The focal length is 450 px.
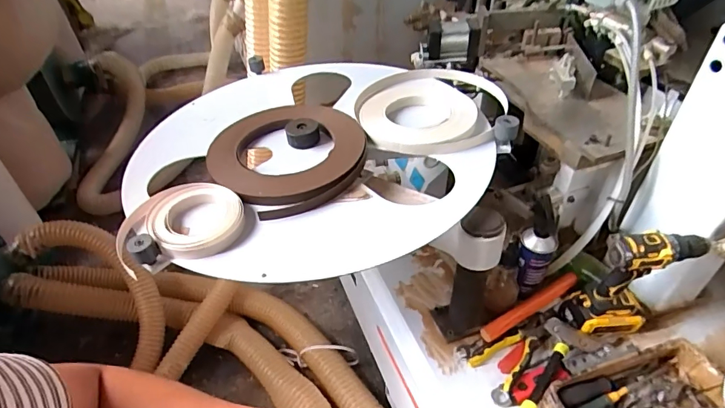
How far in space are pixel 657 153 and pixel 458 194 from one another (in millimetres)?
414

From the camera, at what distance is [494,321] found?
95.2 centimetres

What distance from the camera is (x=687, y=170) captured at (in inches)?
33.23

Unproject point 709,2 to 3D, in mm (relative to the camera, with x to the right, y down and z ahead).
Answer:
(631, -368, 902)

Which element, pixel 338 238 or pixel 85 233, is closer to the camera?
pixel 338 238

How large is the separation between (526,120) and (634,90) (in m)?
0.308

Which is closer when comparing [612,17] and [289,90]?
[612,17]

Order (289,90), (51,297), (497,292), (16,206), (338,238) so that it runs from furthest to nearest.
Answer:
(16,206)
(51,297)
(289,90)
(497,292)
(338,238)

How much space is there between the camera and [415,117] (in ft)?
3.185

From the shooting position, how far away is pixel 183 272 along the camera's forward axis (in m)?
1.737

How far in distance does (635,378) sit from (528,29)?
2.676ft

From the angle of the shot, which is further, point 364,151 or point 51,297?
point 51,297

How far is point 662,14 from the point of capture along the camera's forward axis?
841mm

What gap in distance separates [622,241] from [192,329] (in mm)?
1454

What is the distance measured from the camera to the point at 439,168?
1187mm

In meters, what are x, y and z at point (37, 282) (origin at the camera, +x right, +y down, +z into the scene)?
(-1.113, 0.268, 1.421)

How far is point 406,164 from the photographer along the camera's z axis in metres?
1.285

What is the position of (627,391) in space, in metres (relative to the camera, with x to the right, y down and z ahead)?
(0.484, 0.347, 0.855)

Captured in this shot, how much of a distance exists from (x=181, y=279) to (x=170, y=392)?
4.875 feet

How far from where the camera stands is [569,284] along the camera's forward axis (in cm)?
101.3

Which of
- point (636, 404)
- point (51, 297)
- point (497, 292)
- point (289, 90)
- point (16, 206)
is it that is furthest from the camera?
point (16, 206)

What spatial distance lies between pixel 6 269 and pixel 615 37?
71.69 inches

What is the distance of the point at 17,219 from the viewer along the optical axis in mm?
1671
